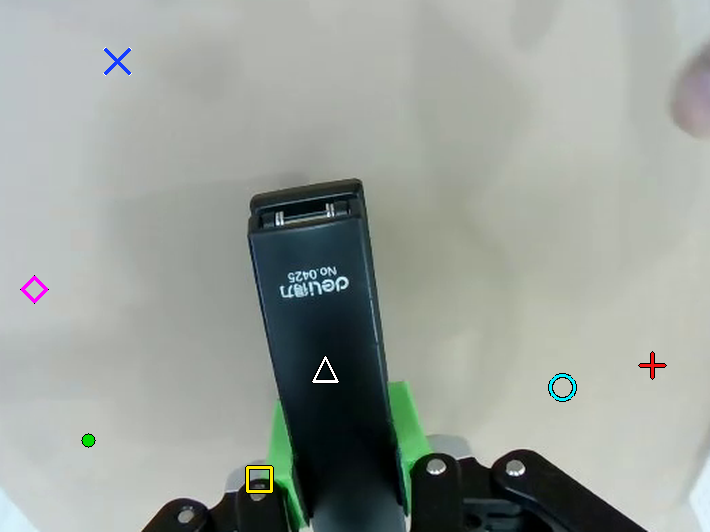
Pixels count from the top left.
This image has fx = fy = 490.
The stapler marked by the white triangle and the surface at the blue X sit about 11 cm from each other.
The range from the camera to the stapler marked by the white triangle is 12 cm.
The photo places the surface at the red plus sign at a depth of 21 cm.
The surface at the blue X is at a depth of 13 cm.
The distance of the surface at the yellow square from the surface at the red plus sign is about 20 cm.
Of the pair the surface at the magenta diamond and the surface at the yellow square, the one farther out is the surface at the magenta diamond.
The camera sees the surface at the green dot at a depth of 20 cm.
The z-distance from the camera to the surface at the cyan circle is 21 cm.
